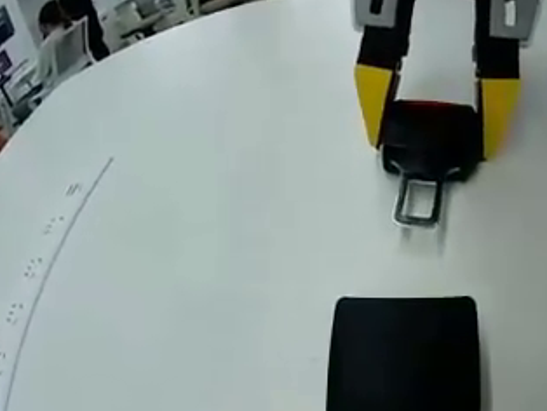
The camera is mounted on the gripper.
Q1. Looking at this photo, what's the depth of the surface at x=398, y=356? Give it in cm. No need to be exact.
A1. 10 centimeters

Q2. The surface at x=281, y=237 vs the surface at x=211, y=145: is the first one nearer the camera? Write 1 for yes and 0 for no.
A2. 1

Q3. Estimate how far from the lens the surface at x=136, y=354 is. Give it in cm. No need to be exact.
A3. 18 centimeters

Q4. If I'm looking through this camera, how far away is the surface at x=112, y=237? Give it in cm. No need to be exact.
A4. 26 centimeters

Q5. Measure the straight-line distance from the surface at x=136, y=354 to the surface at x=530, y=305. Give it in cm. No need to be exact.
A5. 20 centimeters

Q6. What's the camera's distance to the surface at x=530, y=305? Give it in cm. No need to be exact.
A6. 12 centimeters

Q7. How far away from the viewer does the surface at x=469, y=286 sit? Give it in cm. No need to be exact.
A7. 14 centimeters

